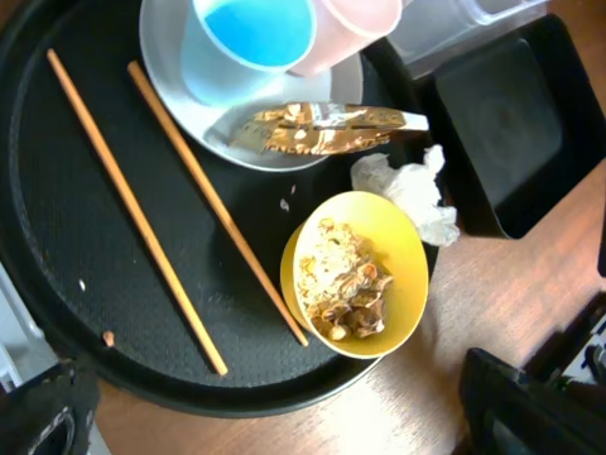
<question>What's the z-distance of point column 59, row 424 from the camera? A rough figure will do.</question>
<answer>8 cm</answer>
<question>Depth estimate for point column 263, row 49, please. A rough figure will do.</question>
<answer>25 cm</answer>
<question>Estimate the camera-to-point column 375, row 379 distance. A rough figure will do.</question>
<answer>35 cm</answer>
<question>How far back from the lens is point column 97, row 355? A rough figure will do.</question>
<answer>24 cm</answer>
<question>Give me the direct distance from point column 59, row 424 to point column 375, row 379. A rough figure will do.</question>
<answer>31 cm</answer>
